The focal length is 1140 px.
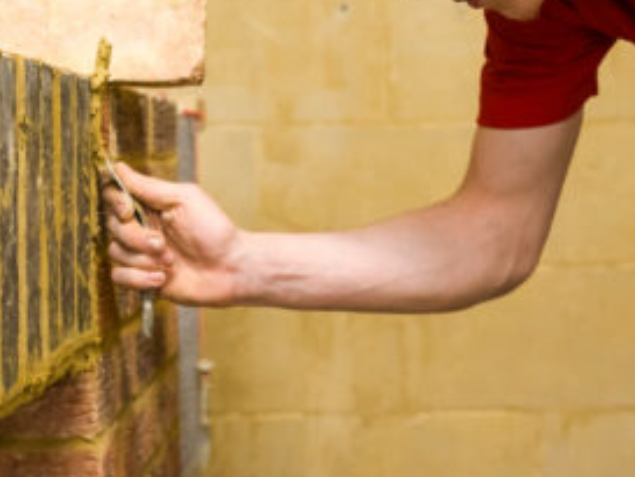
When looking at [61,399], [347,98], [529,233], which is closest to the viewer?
[61,399]

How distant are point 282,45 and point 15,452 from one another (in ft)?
4.98

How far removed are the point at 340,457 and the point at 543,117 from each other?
1397 millimetres

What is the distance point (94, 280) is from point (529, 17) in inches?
25.2

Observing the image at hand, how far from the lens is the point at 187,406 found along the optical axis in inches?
93.8

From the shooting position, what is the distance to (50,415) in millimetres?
1440

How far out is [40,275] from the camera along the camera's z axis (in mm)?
1214

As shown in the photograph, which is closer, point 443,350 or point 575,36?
point 575,36

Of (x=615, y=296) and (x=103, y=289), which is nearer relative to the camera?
(x=103, y=289)

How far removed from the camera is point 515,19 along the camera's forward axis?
155cm

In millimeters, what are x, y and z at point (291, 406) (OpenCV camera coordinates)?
(-63, 405, 2814)

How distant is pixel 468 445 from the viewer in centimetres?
283

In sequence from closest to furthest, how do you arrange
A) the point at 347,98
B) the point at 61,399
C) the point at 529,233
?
the point at 61,399, the point at 529,233, the point at 347,98

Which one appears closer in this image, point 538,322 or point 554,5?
point 554,5

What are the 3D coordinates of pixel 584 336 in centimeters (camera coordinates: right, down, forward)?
(65, 24, 282)

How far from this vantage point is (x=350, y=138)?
2.76 meters

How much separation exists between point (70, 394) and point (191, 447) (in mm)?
1017

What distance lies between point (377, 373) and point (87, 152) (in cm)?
152

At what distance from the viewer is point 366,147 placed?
9.06 ft

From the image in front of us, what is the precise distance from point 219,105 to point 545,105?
1247 millimetres

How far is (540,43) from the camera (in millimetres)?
1606

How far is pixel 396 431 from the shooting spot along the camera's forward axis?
2824 millimetres

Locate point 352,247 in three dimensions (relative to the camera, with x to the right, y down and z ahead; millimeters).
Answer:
(51, 13, 1678)
